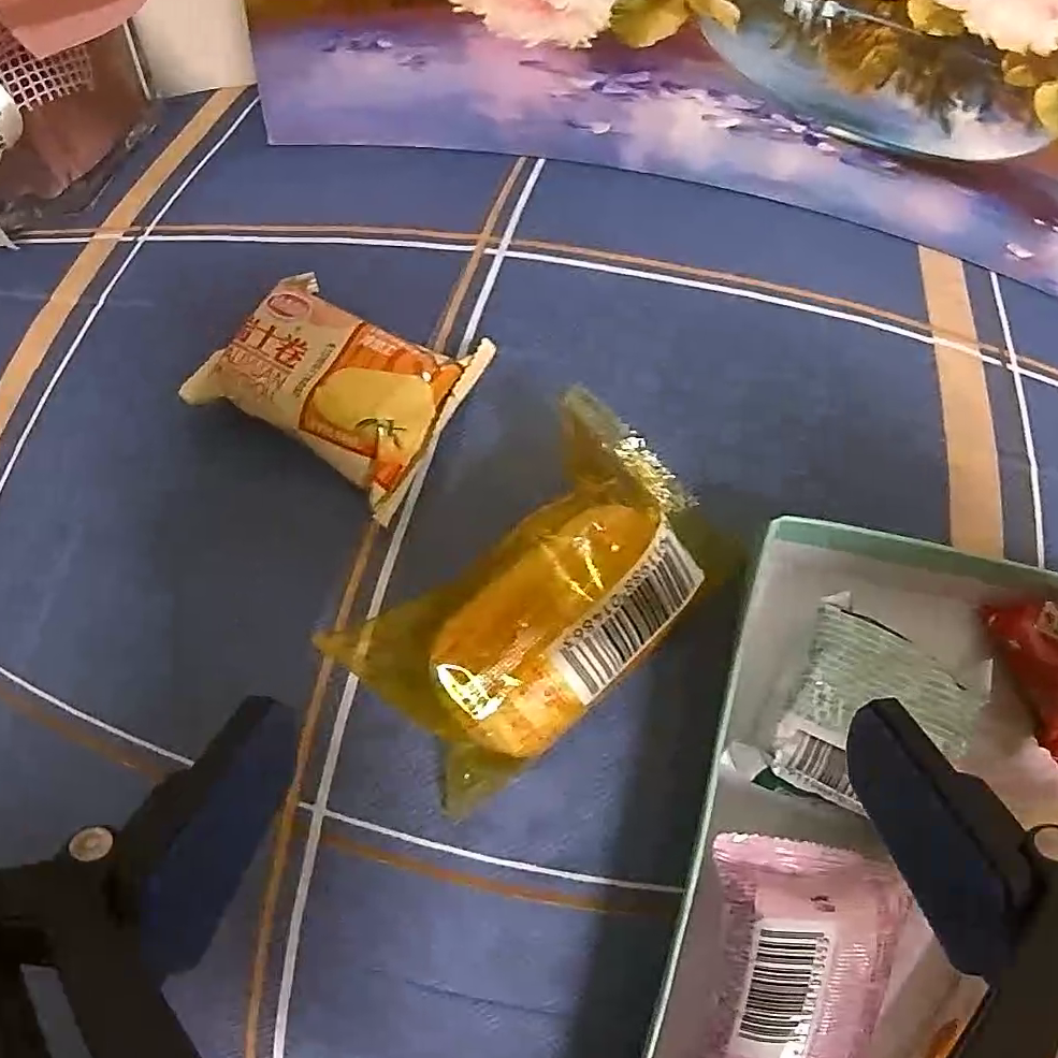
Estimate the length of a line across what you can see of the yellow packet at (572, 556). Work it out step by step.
Physical span ≈ 9.8 cm
Edges: (407, 716), (665, 467)
Apparent span = √((665 − 407)² + (716 − 467)²) = 359 px
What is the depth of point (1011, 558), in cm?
21.0
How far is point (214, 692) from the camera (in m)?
0.188
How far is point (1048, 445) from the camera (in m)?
0.231
